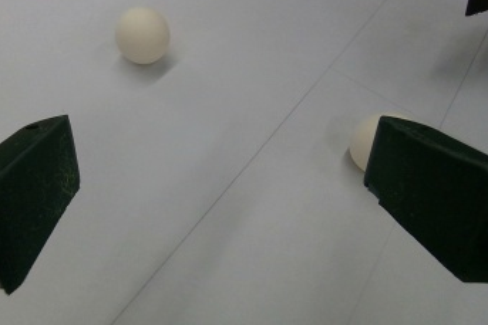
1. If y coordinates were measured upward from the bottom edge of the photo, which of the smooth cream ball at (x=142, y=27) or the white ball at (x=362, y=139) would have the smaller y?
The white ball
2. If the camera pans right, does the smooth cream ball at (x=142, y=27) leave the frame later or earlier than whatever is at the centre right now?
Earlier
